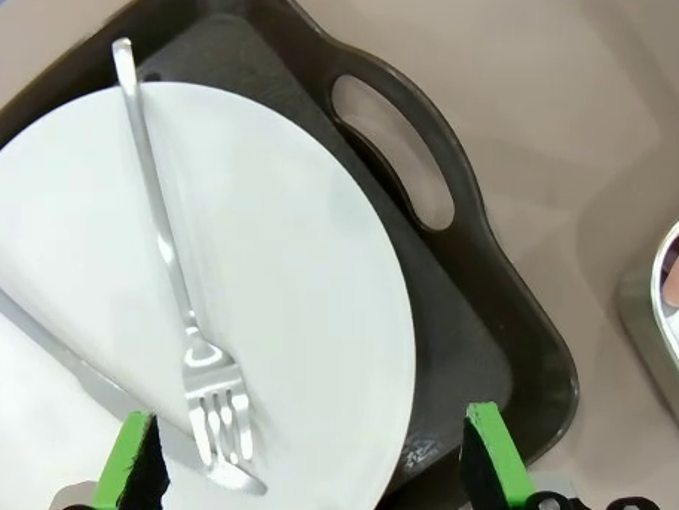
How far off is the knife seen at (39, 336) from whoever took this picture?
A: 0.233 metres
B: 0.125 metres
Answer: A
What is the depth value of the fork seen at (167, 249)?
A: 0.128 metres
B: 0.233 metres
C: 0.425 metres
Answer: B
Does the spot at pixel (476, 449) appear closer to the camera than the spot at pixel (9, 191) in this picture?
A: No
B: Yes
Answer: B
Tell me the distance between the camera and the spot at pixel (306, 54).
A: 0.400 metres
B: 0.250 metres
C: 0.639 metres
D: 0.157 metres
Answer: B
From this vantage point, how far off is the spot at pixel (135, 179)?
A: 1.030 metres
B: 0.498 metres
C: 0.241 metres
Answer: C
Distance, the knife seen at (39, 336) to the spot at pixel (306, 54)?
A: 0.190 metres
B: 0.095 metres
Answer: A
